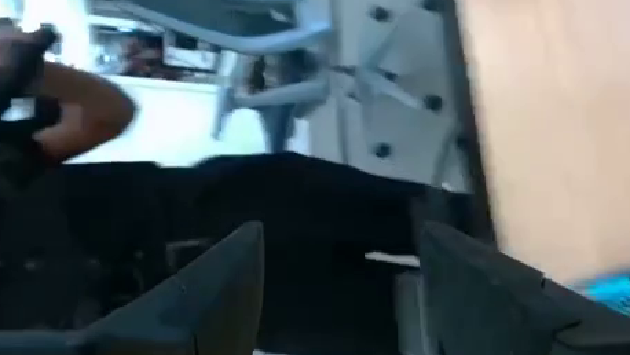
Does the gap between the lens and the spot at (458, 61) exceed 100 mm? yes
Does the gap between the lens and the spot at (550, 189) exceed 500 mm? no
Does the gap between the lens and the spot at (224, 0) exceed 2000 mm? no
